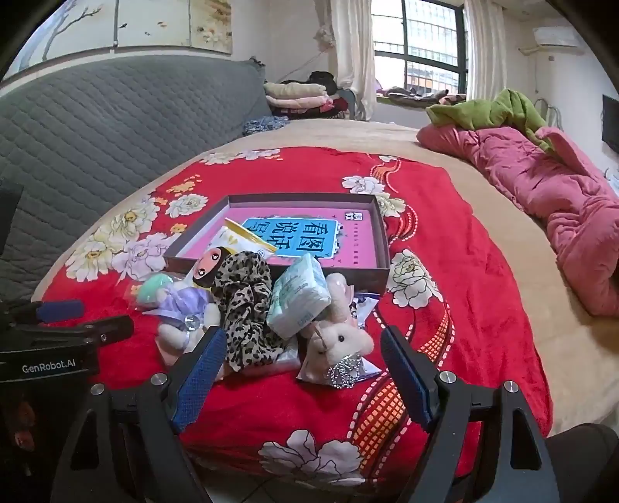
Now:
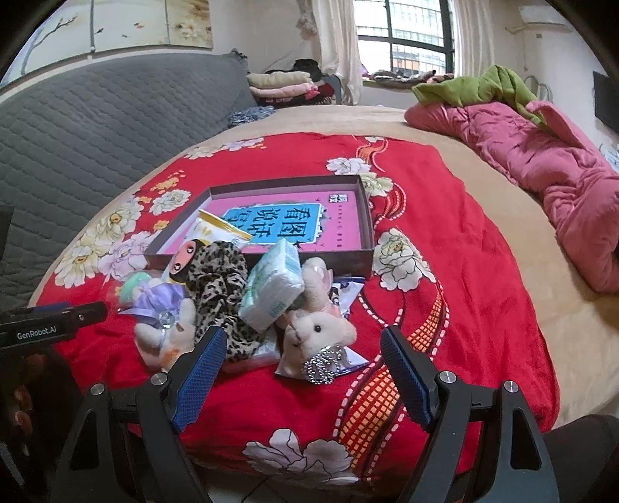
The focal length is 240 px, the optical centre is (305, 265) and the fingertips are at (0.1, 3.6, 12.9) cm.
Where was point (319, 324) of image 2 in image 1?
[342, 335]
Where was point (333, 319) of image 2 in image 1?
[354, 331]
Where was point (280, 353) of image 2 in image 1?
[301, 359]
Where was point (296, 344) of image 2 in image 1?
[321, 352]
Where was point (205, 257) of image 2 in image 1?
[233, 266]
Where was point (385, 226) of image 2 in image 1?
[399, 247]
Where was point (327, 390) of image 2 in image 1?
[344, 395]
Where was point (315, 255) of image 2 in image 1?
[336, 271]
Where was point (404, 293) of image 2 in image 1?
[414, 310]
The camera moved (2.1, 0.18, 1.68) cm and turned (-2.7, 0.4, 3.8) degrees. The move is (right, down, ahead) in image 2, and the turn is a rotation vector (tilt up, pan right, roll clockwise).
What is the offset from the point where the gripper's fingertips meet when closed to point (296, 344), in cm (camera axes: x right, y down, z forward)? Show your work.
In image 1: (321, 352)
Lens distortion: too large to triangulate
Depth by eye ≈ 16.1 cm
Right of the camera ≈ -0.7 cm
Down from the camera ≈ 5.6 cm
Offset = (right, down, depth) − fingertips = (-0.7, 5.6, 16.1) − (0.1, 3.6, 12.9) = (-0.8, 2.0, 3.2) cm
Between the fingers? no
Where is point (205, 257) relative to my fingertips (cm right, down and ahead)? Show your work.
In image 1: (233, 266)
Lens distortion: too large to triangulate
Depth by eye ≈ 21.2 cm
Right of the camera ≈ -9.4 cm
Down from the camera ≈ -0.7 cm
Offset = (right, down, depth) − fingertips = (-9.4, -0.7, 21.2) − (0.1, 3.6, 12.9) = (-9.5, -4.3, 8.3) cm
Between the fingers? no
